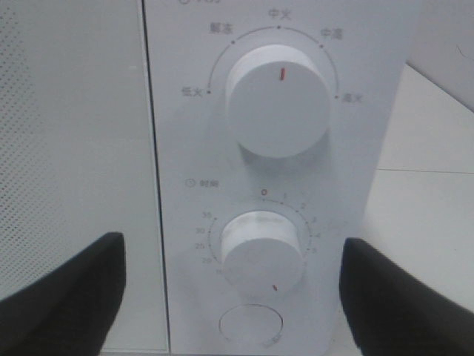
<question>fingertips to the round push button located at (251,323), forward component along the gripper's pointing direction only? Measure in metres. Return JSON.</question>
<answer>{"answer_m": 0.061}</answer>
